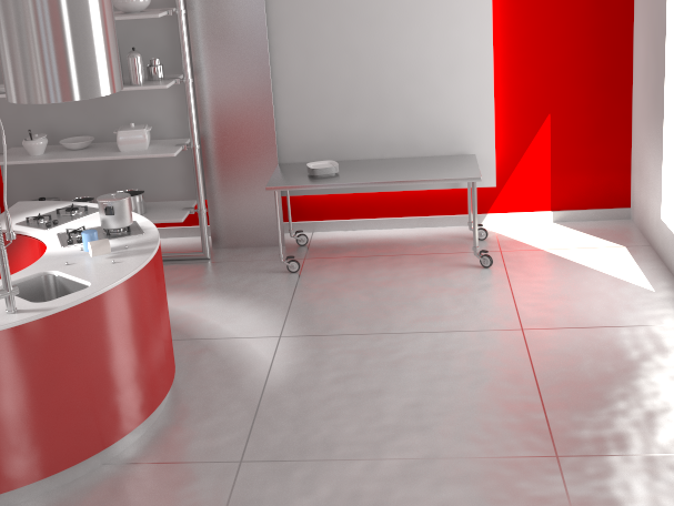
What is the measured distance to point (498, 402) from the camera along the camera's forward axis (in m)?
5.21

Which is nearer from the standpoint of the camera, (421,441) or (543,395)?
(421,441)

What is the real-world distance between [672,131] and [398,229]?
93.1 inches

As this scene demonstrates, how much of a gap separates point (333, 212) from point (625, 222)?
237cm

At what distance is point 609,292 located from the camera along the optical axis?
258 inches

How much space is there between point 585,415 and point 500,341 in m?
1.00

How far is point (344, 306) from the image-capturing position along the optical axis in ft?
21.7

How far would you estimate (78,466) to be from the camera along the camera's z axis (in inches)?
187

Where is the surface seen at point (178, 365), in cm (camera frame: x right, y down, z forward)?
(-95, 67, 590)

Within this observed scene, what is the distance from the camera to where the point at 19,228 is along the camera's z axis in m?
5.76

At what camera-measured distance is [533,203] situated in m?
8.08

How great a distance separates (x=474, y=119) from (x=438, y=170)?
25.7 inches

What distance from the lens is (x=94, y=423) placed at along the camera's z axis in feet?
15.5

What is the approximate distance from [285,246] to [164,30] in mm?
1952

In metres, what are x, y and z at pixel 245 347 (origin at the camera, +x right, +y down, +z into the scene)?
(-0.56, 0.58, 6.08)

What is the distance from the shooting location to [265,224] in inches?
312

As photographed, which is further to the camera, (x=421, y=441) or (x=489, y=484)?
(x=421, y=441)

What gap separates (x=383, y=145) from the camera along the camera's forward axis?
7.71 meters

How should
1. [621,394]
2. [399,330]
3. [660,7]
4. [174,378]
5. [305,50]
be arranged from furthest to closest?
[305,50] → [660,7] → [399,330] → [174,378] → [621,394]

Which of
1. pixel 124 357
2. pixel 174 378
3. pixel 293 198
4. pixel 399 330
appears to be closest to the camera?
pixel 124 357

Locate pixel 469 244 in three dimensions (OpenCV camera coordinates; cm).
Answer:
(103, -7, 770)

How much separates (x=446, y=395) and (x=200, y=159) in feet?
10.3

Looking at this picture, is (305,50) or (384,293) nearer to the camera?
(384,293)
